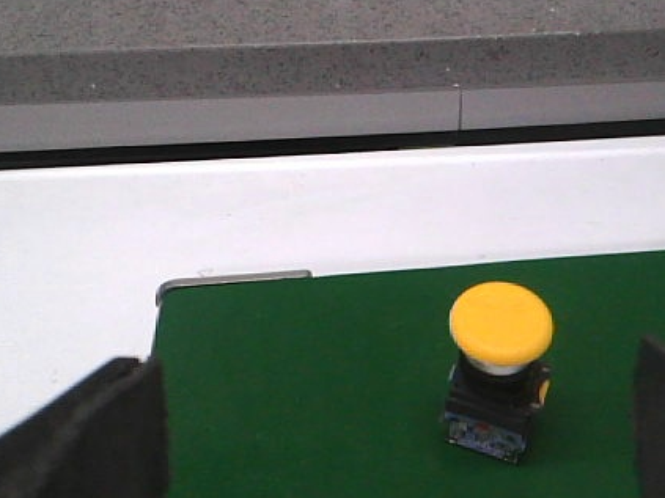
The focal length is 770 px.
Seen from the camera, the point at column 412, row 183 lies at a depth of 55.3cm.
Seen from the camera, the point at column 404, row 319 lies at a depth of 37.9cm.
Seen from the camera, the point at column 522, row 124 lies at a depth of 57.8cm.
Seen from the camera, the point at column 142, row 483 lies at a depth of 10.1cm.
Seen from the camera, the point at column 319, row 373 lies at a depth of 36.2cm.
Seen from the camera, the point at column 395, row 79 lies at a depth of 53.7cm.
